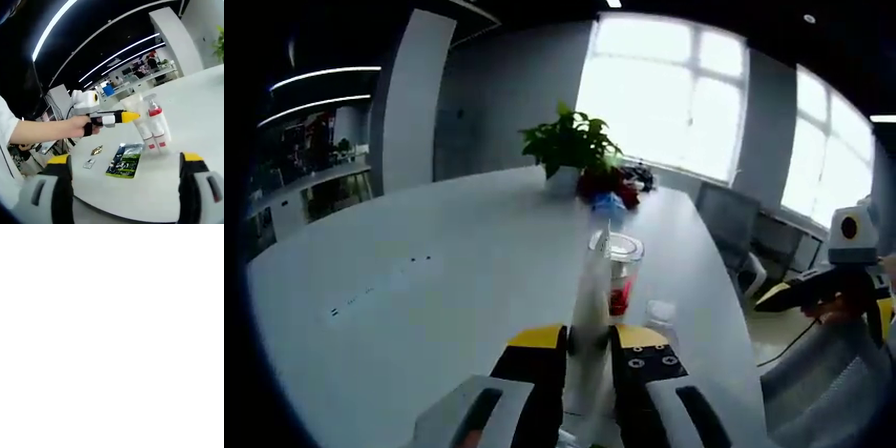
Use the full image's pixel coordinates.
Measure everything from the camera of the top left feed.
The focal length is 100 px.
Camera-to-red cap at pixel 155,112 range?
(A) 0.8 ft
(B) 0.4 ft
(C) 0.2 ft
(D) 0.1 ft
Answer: (A)
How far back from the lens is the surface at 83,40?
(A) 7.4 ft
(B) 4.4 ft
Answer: (A)
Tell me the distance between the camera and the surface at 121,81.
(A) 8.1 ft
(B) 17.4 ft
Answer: (B)
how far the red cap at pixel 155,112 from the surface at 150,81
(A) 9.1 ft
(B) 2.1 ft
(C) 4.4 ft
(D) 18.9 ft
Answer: (A)
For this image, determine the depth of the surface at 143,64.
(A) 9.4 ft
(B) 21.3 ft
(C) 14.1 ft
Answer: (C)
